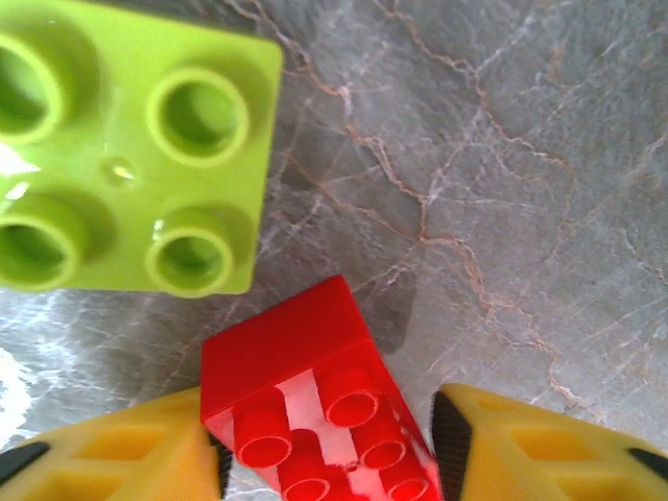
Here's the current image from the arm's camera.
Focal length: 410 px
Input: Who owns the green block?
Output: I can't tell from the photo who owns it.
Input: How far from the camera would you say the spot at 501,157 is? Answer in a sentence.
Output: The spot at 501,157 has a depth from the camera of 0.077 meters.
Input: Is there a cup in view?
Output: No, there isn't.
Input: At what distance from the camera does the red lego at 301,360 appear? Answer in a sentence.
Output: The red lego at 301,360 appears at a camera distance of 0.068 meters.
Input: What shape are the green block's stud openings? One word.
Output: Round
